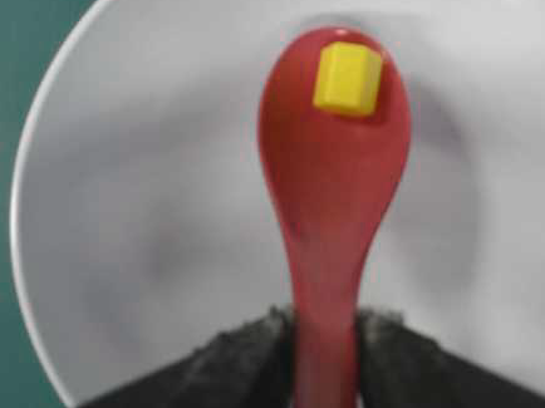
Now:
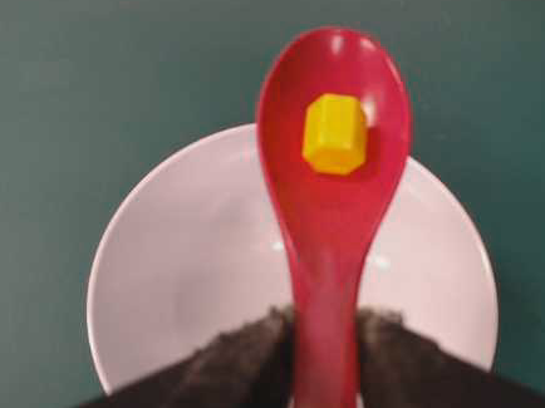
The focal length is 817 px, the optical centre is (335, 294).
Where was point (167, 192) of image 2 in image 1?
[114, 52]
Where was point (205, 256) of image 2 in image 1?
[200, 135]
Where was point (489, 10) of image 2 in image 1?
out of view
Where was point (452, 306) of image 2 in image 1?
out of view
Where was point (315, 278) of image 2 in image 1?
moved
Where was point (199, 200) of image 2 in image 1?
[171, 53]
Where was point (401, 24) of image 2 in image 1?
out of view
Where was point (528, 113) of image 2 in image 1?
out of view
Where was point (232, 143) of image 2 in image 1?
out of view
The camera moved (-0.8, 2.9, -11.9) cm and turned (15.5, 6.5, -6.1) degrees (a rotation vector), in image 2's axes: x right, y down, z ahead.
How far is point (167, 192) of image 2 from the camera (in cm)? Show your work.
Same point in image 1: (114, 52)
Lens distortion: small
Without the rotation = (114, 52) rotated by (-15.5, -6.5, 6.1) degrees = (39, 249)
Shift in x = 39 - 167 = -128 px
Pixels from centre = 39 - 335 = -296 px
Depth = (focal length * move right - pixels from centre * move ahead) / shift = (817 * (-0.8) - (-296) * (-11.9)) / (-128) = (-653.6 - 3522.4) / (-128) = -4176 / (-128) = 32.6 cm
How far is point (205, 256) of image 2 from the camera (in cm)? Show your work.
Same point in image 1: (200, 135)
Lens distortion: small
Without the rotation = (200, 135) rotated by (-15.5, -6.5, 6.1) degrees = (112, 338)
Shift in x = 112 - 205 = -93 px
Pixels from centre = 112 - 335 = -223 px
Depth = (focal length * move right - pixels from centre * move ahead) / shift = (817 * (-0.8) - (-223) * (-11.9)) / (-93) = (-653.6 - 2653.7) / (-93) = -3307.3 / (-93) = 35.6 cm
